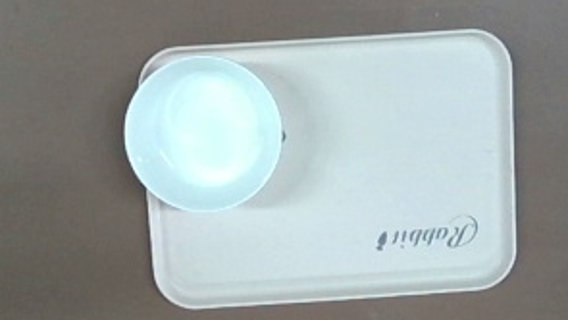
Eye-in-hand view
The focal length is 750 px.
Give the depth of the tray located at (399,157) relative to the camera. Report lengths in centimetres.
62.5 cm
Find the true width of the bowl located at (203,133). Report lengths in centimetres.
12.1 cm
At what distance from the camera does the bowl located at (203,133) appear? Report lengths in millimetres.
604 mm
